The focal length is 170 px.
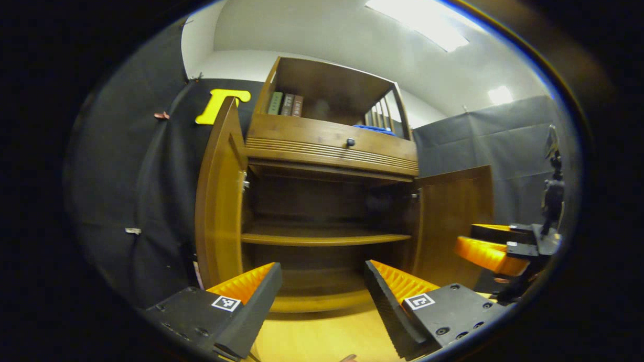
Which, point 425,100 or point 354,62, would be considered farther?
point 425,100

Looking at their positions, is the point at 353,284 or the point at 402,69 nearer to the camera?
the point at 353,284

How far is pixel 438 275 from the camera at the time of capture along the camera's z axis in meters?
0.318

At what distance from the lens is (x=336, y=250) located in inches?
31.31

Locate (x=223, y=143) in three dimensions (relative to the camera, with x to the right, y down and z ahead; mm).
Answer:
(-102, -44, 148)

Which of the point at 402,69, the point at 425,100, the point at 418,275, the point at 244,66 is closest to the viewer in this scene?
the point at 418,275

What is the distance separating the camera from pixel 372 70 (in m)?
1.871

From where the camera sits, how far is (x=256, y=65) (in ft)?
3.550

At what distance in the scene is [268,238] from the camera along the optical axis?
1.300ft

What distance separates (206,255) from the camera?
0.372 feet

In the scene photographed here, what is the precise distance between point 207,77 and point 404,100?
2.514 meters

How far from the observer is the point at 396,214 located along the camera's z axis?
1.950 ft

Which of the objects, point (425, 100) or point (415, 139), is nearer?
point (415, 139)

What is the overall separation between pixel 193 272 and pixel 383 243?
100.3 cm

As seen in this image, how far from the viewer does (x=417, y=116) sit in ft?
6.796

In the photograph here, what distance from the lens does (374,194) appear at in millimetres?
792

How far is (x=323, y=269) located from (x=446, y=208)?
681mm

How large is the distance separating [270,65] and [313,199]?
1.427 metres

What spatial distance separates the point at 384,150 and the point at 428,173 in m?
1.043

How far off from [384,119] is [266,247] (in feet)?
3.070

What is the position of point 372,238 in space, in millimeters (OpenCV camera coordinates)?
(161, 207, 492)

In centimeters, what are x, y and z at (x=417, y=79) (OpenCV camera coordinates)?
(146.8, -178.3, 182.1)

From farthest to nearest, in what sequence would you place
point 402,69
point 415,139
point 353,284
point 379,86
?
point 402,69, point 415,139, point 379,86, point 353,284
